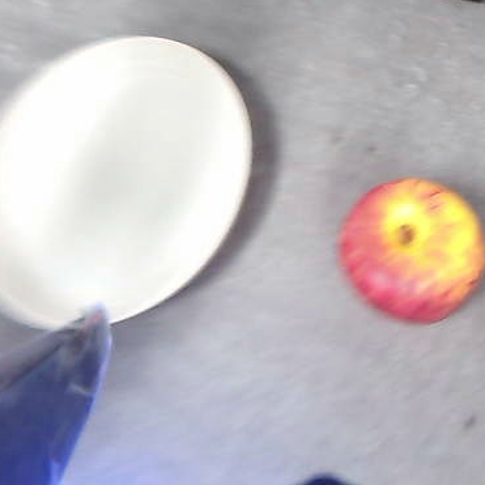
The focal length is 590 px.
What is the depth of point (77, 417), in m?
0.107
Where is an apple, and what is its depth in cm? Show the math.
Pixel: (413, 249)
Edges: (347, 216), (478, 281)
Size in pixels = √((478 − 347)² + (281 − 216)²) = 146 px
Physical size ≈ 7.0 cm
Distance from the camera = focal length × physical size ÷ size in pixels = 590 × 7.0 ÷ 146 = 28.3 cm
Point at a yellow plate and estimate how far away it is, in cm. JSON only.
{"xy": [109, 178], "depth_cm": 40.9}
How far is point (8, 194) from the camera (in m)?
0.426
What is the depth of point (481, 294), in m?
0.321
